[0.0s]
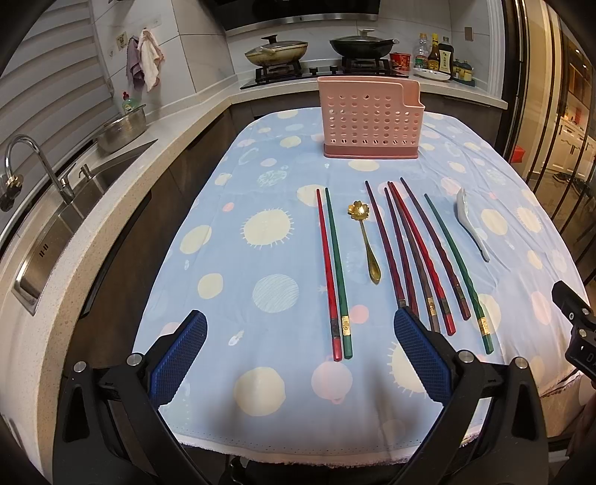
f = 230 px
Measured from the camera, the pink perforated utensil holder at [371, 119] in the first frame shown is 33.0 cm away.
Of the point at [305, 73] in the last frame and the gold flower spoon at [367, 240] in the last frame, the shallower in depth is the gold flower spoon at [367, 240] in the last frame.
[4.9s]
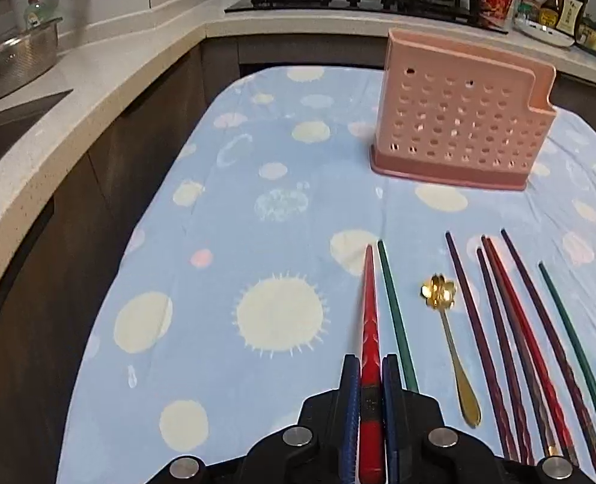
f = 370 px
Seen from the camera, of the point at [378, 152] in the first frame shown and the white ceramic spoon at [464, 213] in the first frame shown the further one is the point at [378, 152] in the first frame shown.
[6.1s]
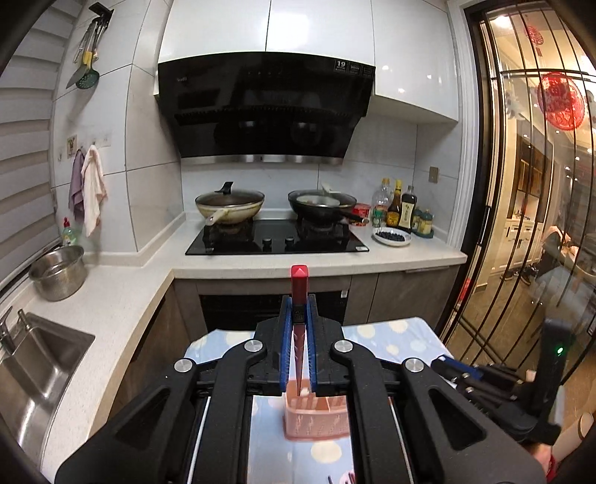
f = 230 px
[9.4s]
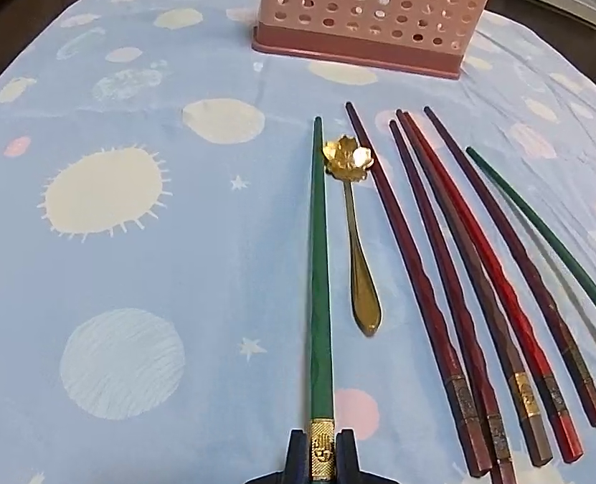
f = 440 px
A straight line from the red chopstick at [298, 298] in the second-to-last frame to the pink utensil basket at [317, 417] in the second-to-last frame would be 26.5 cm long.
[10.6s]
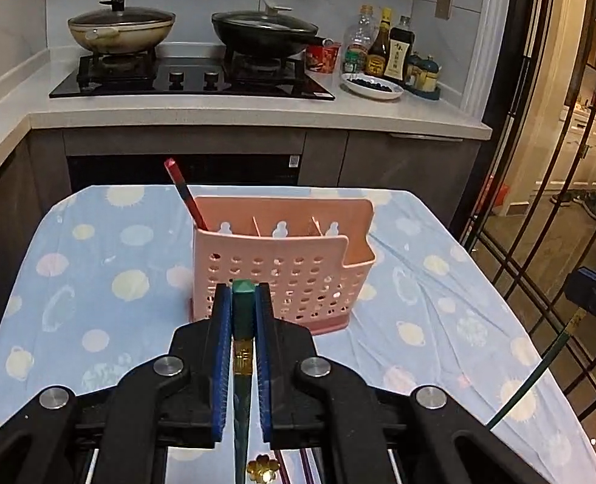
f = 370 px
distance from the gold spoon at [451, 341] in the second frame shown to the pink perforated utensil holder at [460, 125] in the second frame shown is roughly 20.9 cm
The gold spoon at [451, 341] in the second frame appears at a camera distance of 23.8 cm.
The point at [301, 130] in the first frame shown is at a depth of 50.0 cm.
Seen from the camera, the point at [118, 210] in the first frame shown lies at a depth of 31.3 cm.
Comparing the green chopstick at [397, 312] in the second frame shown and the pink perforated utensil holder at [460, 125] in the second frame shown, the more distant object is the pink perforated utensil holder.
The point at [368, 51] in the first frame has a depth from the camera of 74.6 cm.
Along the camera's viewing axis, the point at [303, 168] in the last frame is 96.2 cm out.
